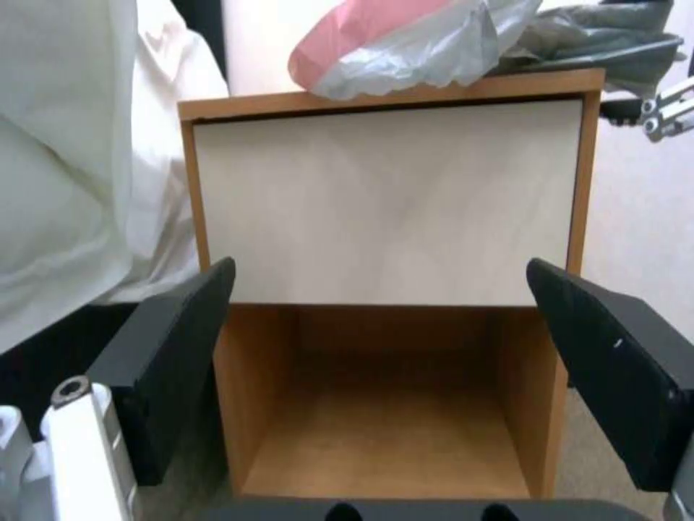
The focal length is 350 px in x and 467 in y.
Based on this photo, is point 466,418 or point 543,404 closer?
point 543,404

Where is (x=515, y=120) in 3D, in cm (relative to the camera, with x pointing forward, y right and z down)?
(30.2, 14.5, -9.0)

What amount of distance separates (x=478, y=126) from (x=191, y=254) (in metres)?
0.345

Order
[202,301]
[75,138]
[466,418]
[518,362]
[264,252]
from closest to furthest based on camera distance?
[202,301] < [75,138] < [264,252] < [518,362] < [466,418]

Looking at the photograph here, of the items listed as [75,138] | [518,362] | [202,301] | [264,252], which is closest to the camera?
[202,301]

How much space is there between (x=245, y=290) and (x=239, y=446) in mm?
178

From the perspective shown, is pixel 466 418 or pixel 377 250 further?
pixel 466 418

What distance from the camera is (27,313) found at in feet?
0.724

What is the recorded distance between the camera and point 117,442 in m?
0.068

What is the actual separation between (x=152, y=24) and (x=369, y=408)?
19.93 inches

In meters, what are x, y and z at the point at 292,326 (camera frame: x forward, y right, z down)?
(0.681, -0.106, 0.096)

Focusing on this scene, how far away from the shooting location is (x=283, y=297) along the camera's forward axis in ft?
1.252

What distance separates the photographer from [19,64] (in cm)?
17.6

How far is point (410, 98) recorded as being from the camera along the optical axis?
296mm

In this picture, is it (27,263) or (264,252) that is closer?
(27,263)

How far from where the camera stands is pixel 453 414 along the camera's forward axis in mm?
563

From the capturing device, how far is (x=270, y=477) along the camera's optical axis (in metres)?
0.488

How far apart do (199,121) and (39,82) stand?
164mm

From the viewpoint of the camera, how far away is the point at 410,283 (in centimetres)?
35.6

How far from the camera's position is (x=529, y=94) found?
0.296 metres

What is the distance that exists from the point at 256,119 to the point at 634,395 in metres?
0.323

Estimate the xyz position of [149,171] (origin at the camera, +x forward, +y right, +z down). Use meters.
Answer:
(0.387, -0.219, -0.073)

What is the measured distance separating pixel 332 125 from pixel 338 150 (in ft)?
0.058
